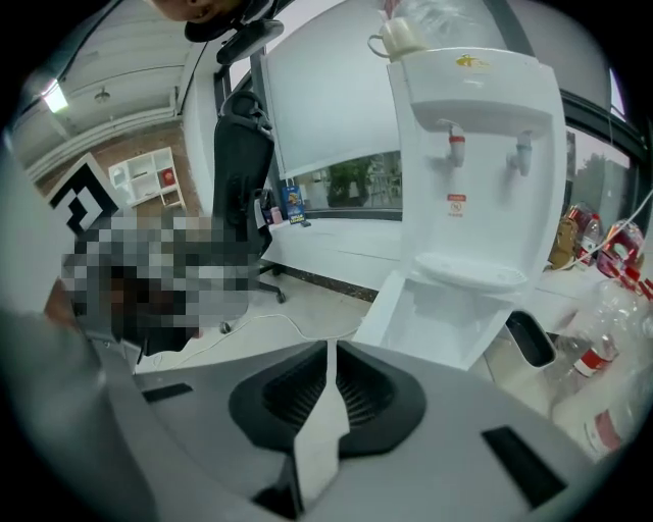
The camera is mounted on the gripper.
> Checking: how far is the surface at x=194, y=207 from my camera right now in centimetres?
205.0 centimeters
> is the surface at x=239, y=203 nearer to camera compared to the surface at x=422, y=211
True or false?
false
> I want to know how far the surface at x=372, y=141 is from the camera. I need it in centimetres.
72.7 centimeters
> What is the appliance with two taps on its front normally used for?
It is used for dispensing drinking water.
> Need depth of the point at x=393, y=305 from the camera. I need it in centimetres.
27.9 centimeters
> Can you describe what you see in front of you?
I see an indoor space with a white water dispenser near a window, a black office chair, a pile of plastic bottles on the right, and a pixelated area on the left.
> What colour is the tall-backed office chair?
Black
